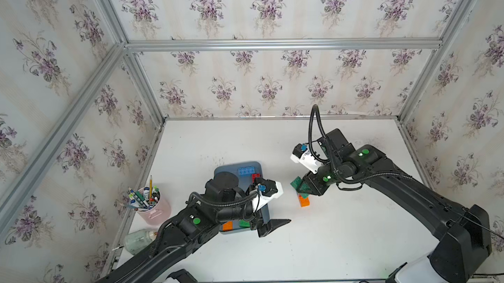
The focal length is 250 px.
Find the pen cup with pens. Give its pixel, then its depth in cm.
(151, 206), 82.1 cm
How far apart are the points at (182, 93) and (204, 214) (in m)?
0.756
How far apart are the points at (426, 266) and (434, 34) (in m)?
0.852
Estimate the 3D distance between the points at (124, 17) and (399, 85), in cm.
113.3
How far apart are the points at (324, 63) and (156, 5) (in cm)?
67.1
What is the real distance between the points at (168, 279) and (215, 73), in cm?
79.5
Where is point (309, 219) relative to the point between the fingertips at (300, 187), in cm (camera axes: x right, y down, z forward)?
4.6, 14.0, 13.2
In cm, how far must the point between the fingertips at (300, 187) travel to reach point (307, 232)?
20.1
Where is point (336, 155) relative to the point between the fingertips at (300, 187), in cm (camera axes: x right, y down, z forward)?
7.3, -10.8, -16.7
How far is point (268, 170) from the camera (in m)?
1.051
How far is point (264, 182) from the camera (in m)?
0.676
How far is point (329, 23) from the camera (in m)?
0.950
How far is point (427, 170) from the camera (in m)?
1.106
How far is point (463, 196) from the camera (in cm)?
90.9
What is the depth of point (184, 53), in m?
1.026
